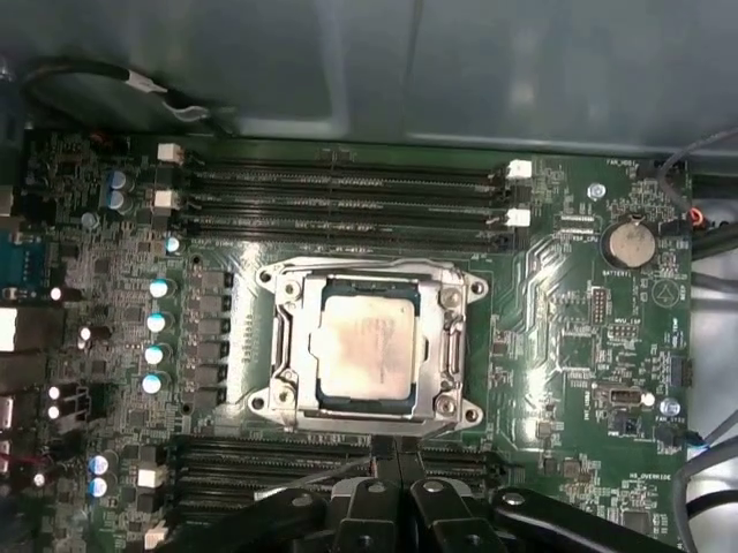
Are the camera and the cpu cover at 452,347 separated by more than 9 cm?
yes
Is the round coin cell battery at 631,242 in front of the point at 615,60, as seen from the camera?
no
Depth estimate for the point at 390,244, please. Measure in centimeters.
20.3 cm
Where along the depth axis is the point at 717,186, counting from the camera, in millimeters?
218 mm
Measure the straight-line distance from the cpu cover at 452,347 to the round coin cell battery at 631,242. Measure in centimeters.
9.1 cm
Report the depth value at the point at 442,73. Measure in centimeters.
14.6 cm
